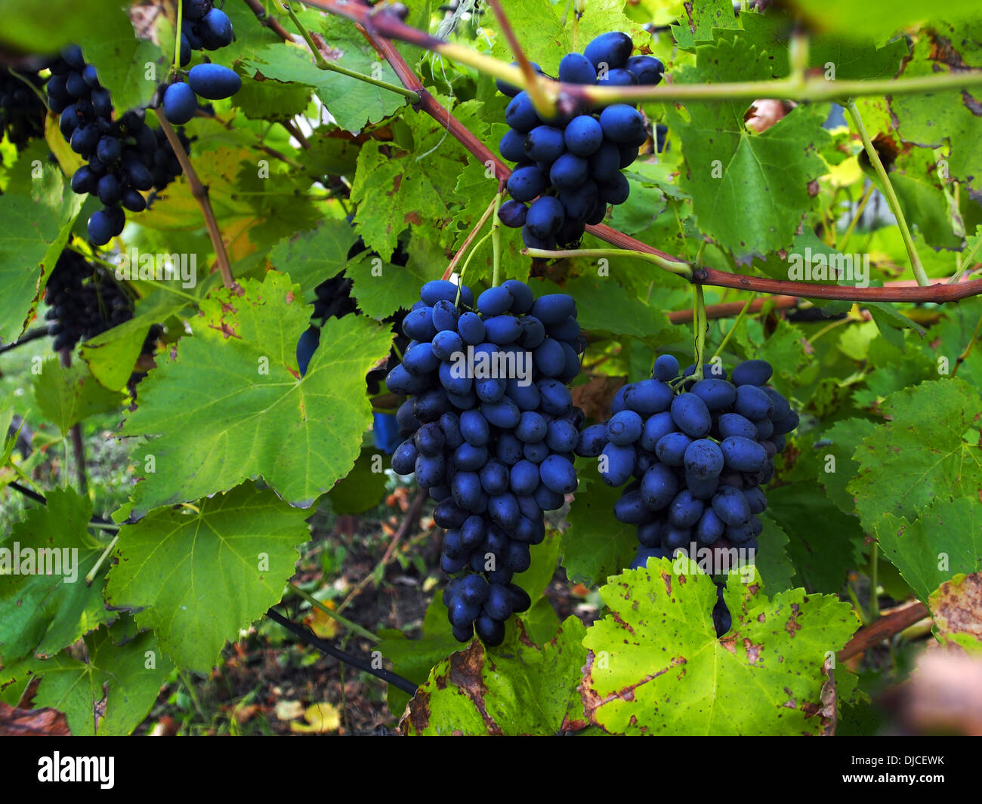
Across, is the bunch of purple grapes @ (x=489, y=436) bigger than 5 centimeters? Answer yes or no.
yes
Roughly how long would you say the bunch of purple grapes @ (x=489, y=436) is (centimeters)? Digits only.
20.2
The length of the green grape leaf @ (x=707, y=669) is what (centimeters)? Digits only.
13.9
